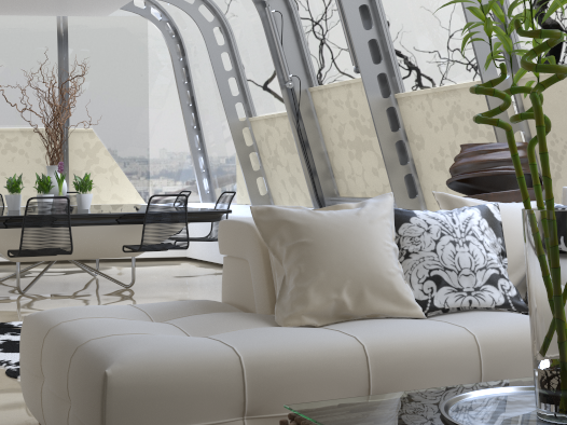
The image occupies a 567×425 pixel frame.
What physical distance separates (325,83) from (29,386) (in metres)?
5.86

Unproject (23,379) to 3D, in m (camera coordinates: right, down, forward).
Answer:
(-1.09, 0.70, 4.00)

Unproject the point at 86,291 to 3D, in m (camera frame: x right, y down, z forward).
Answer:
(-1.84, 0.74, 8.92)

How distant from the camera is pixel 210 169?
12.6 m

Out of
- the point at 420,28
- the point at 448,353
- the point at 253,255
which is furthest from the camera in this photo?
the point at 420,28

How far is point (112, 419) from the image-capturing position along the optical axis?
2.89 m

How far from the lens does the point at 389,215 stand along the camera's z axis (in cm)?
391

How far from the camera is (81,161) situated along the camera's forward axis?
1228 cm

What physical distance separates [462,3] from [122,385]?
4475 millimetres

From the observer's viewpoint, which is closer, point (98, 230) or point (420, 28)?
point (420, 28)

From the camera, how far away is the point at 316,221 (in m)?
3.78

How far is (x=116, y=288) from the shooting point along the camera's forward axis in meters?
9.17

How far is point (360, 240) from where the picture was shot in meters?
3.73

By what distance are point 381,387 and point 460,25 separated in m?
4.44

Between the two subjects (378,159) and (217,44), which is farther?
(217,44)

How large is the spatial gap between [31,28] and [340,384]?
9.48 meters

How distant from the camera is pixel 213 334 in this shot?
11.5ft

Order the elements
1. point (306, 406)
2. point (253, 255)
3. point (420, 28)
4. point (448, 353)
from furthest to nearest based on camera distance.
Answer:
point (420, 28) → point (253, 255) → point (448, 353) → point (306, 406)

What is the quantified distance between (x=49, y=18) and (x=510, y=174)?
24.8 ft

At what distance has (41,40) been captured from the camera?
11747 mm

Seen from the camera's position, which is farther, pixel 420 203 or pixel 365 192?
pixel 365 192

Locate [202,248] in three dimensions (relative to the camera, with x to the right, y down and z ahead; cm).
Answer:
(-100, 44, 1172)

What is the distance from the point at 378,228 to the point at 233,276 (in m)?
0.84
